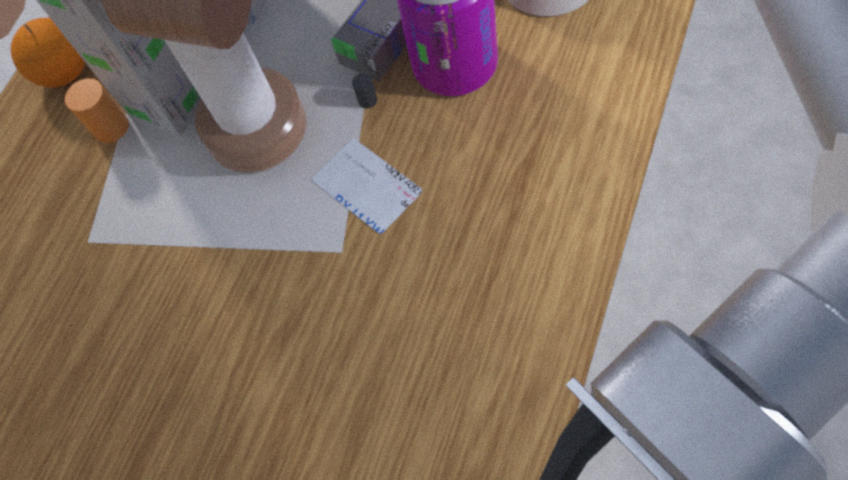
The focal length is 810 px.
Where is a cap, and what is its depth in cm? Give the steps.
Position in the image: (364, 91)
Edge pixels: (359, 74), (370, 107)
Size in the image = sqrt((370 - 359)^2 + (107 - 74)^2) = 35 px
True size ≈ 3.1 cm
Distance from the camera = focal length * true size / size in the image = 810 * 3.1 / 35 = 71.7 cm
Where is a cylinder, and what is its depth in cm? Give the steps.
Position in the image: (97, 110)
Edge pixels: (74, 84), (120, 137)
Size in the image = sqrt((120 - 74)^2 + (137 - 84)^2) = 70 px
True size ≈ 6.0 cm
Distance from the camera = focal length * true size / size in the image = 810 * 6.0 / 70 = 69.4 cm
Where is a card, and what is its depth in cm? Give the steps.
Position in the image: (367, 185)
Edge pixels: (348, 208), (385, 162)
Size in the image = sqrt((385 - 348)^2 + (208 - 162)^2) = 59 px
True size ≈ 5.3 cm
Distance from the camera = focal length * true size / size in the image = 810 * 5.3 / 59 = 72.8 cm
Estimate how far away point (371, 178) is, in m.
0.707
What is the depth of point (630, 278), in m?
1.575
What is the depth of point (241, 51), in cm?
63.2
